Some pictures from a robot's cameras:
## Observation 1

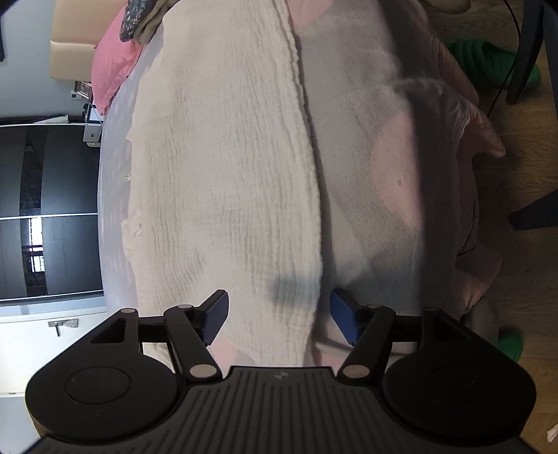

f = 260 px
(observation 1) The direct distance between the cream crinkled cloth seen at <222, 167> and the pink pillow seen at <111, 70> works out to 43 inches.
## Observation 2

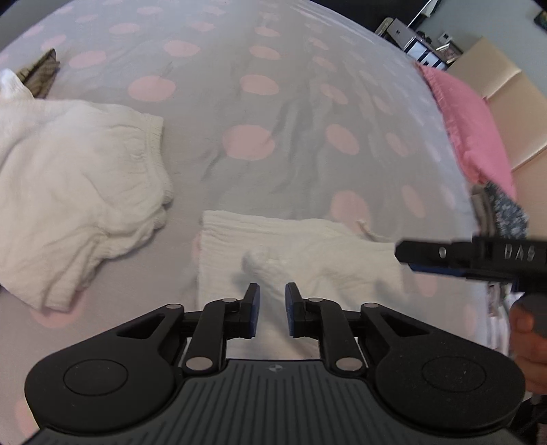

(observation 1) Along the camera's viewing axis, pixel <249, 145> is 7 inches out.
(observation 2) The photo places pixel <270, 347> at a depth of 9 inches.
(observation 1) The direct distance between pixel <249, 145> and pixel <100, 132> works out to 85 inches.
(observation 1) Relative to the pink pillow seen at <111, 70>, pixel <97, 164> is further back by 52 inches.
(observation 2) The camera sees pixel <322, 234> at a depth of 11 inches.
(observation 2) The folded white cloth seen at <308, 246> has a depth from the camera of 10 inches.
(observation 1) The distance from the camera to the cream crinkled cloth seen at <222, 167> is 8 inches.
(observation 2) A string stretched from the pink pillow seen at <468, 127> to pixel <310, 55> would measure 27 inches.
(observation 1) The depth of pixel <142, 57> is 22 inches.
